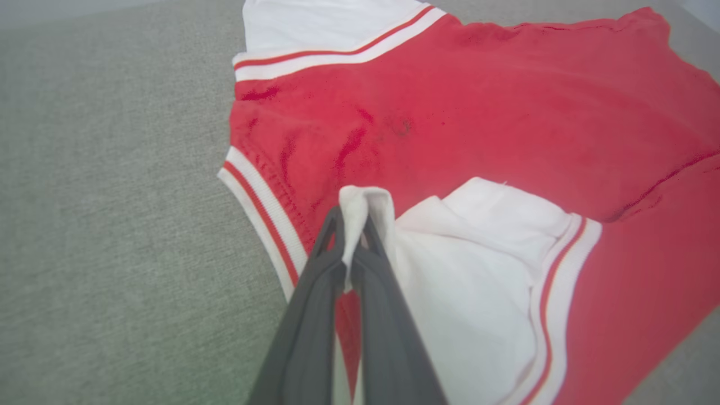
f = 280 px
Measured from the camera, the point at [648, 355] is 12.8 centimeters away.
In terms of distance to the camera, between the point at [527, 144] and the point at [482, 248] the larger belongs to the point at [527, 144].
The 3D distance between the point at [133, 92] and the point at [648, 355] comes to 32.3 centimeters.
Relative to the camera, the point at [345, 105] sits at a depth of 17.0 centimeters.
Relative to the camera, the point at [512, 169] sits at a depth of 16.8 centimeters.
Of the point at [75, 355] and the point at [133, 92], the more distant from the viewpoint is the point at [133, 92].
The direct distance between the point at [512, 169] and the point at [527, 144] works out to 2.6 centimeters.
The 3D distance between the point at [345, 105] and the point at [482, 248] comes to 11.3 centimeters.
